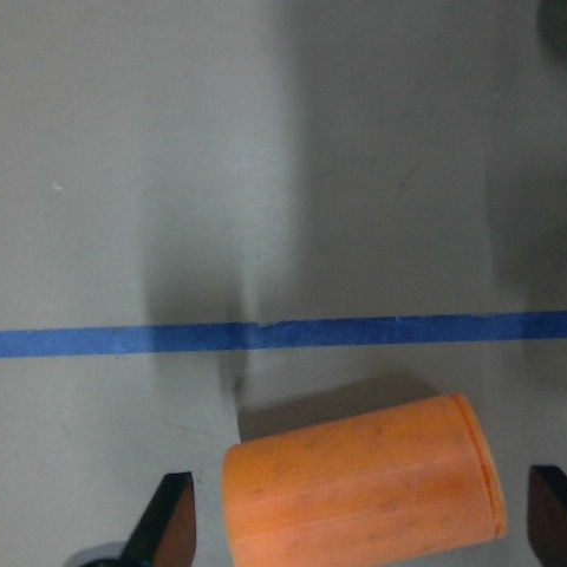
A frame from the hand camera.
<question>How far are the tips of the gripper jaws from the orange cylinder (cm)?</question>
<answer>1.0 cm.</answer>
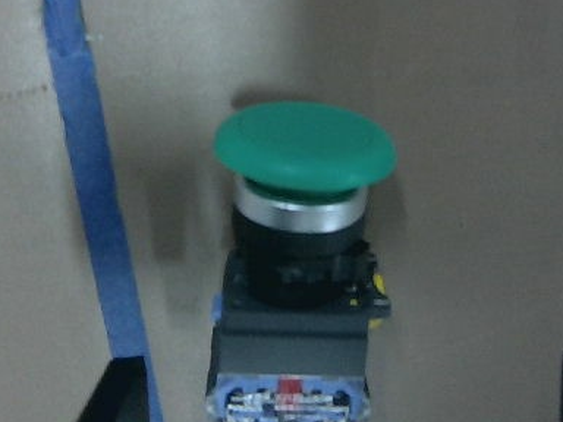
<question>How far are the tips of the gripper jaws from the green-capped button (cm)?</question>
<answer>5.9 cm.</answer>
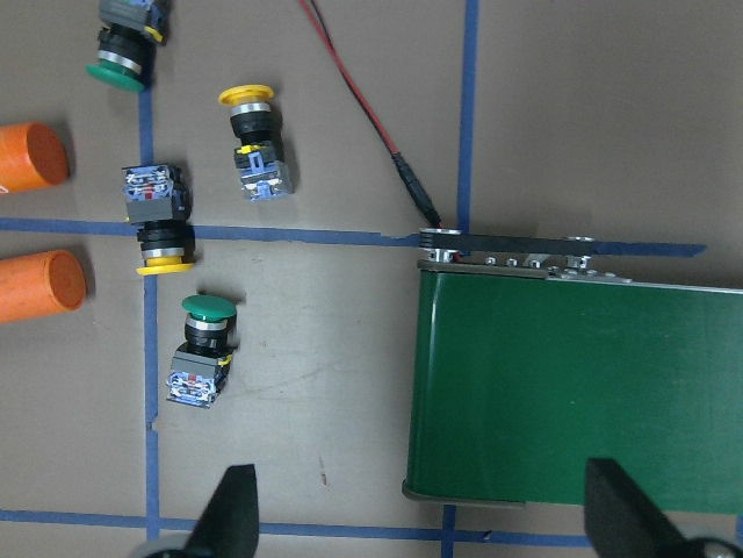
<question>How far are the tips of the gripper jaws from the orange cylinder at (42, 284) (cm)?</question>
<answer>32.7 cm.</answer>
